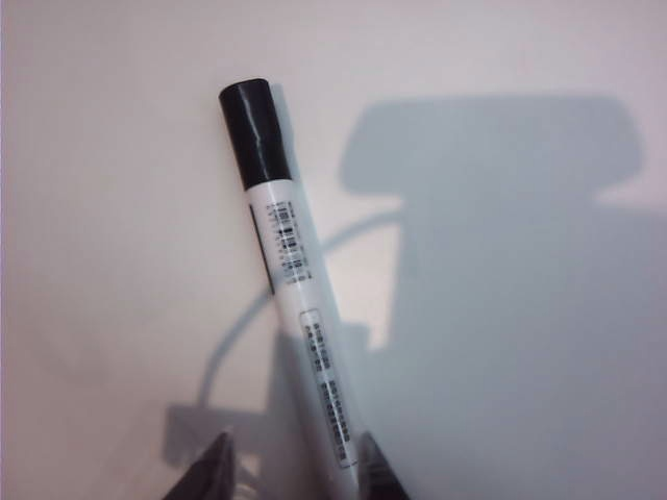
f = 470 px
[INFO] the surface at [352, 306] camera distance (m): 0.144
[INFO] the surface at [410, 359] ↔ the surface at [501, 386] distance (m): 0.027
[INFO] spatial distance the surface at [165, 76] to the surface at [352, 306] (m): 0.098
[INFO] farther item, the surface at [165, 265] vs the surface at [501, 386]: surface at [165, 265]
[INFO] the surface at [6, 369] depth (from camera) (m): 0.170
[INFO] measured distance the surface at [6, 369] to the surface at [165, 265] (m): 0.073
